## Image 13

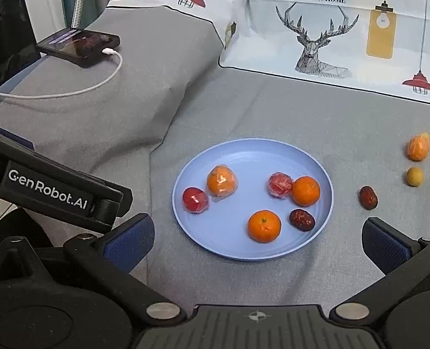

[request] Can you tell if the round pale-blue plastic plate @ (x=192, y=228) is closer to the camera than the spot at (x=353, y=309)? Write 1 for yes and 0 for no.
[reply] 0
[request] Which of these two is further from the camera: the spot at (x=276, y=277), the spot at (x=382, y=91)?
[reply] the spot at (x=382, y=91)
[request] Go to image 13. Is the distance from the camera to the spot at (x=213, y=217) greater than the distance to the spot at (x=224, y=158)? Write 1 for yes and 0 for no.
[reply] 0
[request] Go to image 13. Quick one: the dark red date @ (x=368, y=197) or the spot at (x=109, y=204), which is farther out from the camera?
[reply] the dark red date @ (x=368, y=197)
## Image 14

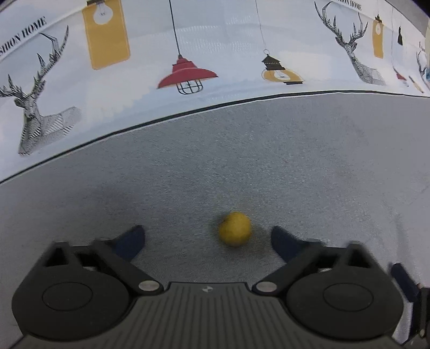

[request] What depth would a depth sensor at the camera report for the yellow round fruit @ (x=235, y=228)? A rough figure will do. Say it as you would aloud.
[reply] fifteen centimetres
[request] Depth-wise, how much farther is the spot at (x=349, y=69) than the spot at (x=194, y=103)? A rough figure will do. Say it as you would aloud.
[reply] six centimetres
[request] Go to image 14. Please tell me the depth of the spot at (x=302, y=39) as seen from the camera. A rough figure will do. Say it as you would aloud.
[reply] twenty-seven centimetres
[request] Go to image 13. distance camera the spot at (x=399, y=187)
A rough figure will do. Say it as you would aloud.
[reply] thirty-nine centimetres
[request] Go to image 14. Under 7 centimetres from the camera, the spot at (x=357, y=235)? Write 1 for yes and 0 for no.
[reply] 0
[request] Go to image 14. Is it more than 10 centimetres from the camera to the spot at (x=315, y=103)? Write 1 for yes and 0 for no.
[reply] 1
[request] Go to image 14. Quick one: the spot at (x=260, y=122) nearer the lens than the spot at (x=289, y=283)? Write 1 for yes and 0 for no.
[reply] 0
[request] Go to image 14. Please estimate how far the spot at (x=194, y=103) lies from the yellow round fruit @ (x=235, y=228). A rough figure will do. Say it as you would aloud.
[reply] fifteen centimetres
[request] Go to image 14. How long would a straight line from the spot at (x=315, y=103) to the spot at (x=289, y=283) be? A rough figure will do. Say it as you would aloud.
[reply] twenty-five centimetres
